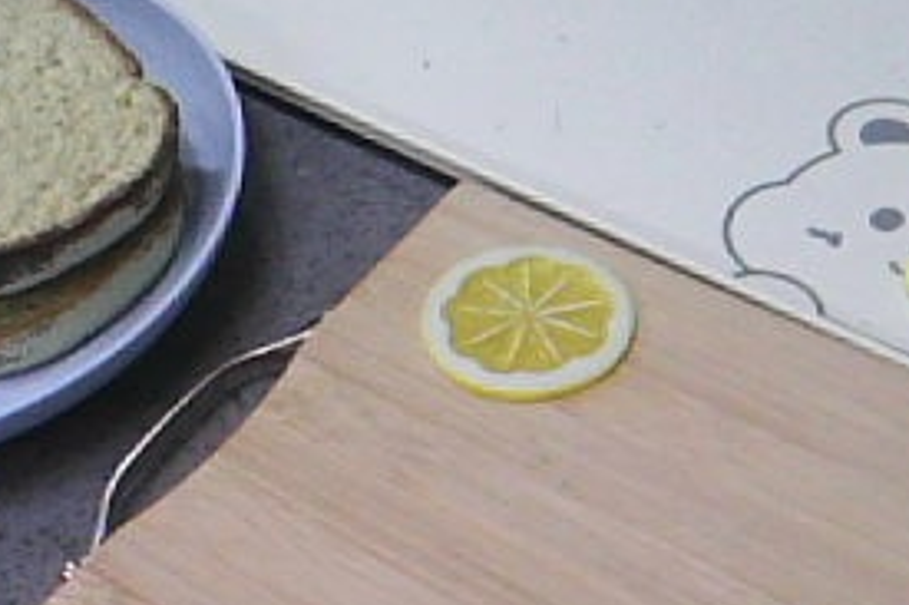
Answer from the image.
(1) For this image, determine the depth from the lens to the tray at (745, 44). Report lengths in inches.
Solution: 21.0 inches
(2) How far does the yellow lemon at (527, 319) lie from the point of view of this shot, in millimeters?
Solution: 448 millimeters
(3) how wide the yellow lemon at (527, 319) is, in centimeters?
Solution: 5.8 centimeters
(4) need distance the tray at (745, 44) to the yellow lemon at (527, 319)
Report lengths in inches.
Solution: 6.1 inches
